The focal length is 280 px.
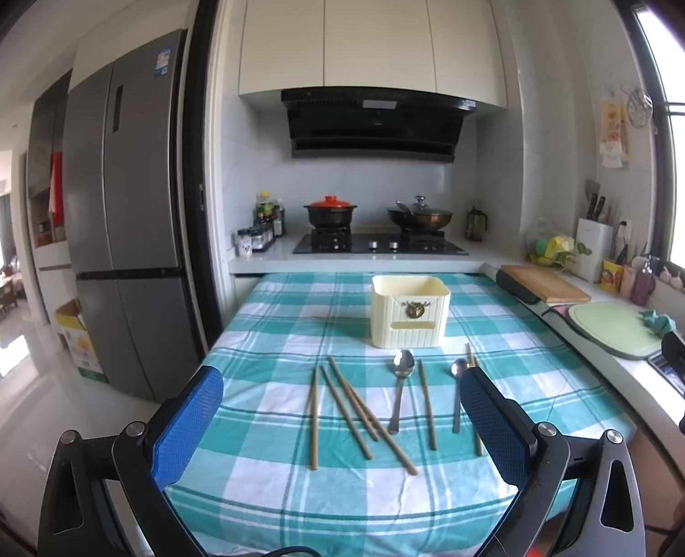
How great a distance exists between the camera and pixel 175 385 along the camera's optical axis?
46.46 inches

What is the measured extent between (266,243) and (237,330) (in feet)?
2.142

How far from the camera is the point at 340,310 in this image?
0.766 meters

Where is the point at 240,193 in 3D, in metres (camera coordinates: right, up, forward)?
(-0.460, 0.387, 1.172)

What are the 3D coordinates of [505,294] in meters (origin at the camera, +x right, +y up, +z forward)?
(0.568, -0.051, 0.862)

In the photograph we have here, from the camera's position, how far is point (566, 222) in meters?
0.927

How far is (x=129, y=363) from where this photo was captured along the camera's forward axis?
1.151m

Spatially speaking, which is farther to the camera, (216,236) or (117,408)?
(117,408)

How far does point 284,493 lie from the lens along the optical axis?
0.262 metres

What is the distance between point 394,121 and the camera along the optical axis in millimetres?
1221

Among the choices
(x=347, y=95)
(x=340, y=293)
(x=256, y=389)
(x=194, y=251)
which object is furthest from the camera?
(x=347, y=95)

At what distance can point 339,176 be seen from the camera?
1.480m

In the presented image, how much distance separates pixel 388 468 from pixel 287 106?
1336 millimetres

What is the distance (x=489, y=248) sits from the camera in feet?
4.154

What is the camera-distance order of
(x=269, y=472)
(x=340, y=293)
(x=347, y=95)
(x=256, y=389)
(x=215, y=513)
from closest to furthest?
(x=215, y=513), (x=269, y=472), (x=256, y=389), (x=340, y=293), (x=347, y=95)

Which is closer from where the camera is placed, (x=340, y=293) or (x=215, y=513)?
(x=215, y=513)

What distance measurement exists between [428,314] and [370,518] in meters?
0.403

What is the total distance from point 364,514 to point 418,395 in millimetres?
240

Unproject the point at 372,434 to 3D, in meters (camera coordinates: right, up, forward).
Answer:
(0.044, -0.225, 0.361)

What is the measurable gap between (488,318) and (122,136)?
4.950ft

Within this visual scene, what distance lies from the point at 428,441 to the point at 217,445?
306mm

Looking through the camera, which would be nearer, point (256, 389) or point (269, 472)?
point (269, 472)

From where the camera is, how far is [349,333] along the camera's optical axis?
2.122 feet
